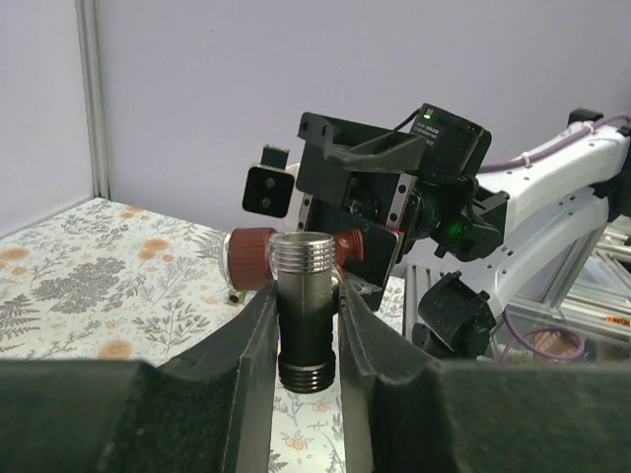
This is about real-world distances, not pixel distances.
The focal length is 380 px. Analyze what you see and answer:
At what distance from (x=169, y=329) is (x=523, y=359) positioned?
0.551 metres

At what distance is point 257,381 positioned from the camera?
84 millimetres

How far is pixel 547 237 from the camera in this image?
465 mm

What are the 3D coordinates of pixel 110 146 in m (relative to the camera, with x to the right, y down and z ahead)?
(-0.468, -0.216, 0.860)

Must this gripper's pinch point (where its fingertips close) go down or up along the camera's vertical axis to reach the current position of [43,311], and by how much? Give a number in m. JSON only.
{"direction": "down", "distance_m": 0.079}

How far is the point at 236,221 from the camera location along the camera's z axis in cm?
86.6

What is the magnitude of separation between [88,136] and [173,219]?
0.262 metres

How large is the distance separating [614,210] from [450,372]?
1.835ft

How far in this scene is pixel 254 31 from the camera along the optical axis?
2.290ft

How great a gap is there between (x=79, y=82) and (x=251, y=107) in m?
0.361

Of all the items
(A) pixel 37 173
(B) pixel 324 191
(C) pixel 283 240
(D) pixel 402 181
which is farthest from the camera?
(A) pixel 37 173

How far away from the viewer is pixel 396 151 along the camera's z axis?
0.702ft

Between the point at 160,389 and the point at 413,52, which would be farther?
the point at 413,52

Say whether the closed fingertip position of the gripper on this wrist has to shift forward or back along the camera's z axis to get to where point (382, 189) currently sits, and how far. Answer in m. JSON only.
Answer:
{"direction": "forward", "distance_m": 0.115}

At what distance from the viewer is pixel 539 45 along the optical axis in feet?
2.038

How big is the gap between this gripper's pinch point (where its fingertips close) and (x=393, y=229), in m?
0.125

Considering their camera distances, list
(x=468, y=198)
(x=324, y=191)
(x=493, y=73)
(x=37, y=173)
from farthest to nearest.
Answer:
(x=37, y=173) > (x=493, y=73) > (x=468, y=198) > (x=324, y=191)

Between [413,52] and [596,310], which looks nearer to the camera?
[413,52]

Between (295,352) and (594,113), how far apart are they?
508 millimetres

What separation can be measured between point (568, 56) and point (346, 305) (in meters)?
0.722

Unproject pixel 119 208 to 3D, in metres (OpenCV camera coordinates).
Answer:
(-0.432, -0.073, 0.832)

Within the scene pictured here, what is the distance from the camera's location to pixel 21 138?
26.68 inches

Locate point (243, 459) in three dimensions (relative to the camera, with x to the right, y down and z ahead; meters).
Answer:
(-0.014, 0.042, 0.073)

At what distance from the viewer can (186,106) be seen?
0.786 m

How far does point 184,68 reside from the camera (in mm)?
754

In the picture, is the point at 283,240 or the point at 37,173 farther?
the point at 37,173

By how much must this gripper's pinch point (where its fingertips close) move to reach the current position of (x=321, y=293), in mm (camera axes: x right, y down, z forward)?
(5, -2, -28)
